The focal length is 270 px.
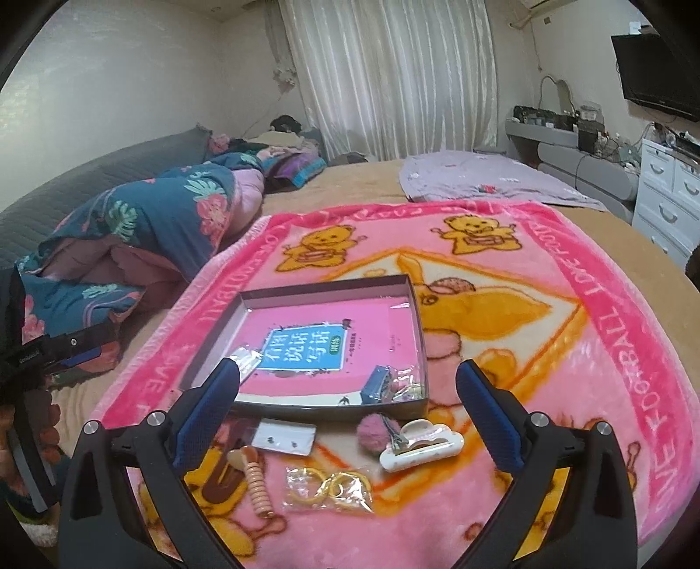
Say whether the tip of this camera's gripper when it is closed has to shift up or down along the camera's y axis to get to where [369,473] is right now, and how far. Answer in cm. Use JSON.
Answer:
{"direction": "down", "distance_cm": 13.5}

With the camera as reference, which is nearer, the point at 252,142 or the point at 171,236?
the point at 171,236

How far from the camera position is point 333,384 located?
0.995 ft

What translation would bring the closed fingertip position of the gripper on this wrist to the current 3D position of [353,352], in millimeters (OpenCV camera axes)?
(7, 46, 208)

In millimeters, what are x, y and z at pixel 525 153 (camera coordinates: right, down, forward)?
(1821, -1375, 2043)

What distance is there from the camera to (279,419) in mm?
261

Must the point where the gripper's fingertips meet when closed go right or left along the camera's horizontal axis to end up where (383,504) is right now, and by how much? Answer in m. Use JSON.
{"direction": "right", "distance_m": 0.030}

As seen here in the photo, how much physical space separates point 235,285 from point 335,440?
1.391ft

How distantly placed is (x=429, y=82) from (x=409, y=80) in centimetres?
20.0

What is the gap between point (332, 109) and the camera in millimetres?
2260

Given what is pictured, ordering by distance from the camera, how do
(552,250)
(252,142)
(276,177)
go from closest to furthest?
1. (552,250)
2. (276,177)
3. (252,142)

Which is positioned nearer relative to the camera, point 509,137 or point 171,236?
point 171,236

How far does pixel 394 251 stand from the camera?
0.55 m

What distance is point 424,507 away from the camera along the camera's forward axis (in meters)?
0.16

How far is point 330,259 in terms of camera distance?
568mm

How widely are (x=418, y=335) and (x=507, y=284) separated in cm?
21.0

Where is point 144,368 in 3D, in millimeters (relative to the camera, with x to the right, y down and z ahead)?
(-369, 146, 370)

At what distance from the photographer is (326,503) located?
17.7 cm

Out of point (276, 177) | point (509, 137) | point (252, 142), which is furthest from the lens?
point (509, 137)

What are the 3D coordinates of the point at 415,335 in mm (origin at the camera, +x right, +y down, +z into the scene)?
(90, 63, 341)

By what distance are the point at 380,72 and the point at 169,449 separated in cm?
286.1

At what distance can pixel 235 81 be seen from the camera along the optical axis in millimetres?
2084

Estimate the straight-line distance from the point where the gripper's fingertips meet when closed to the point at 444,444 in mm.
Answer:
143

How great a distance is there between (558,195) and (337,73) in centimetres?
238.3

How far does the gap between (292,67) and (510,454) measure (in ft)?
10.07

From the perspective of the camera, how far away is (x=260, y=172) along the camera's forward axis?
114.5 centimetres

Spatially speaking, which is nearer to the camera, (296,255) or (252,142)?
(296,255)
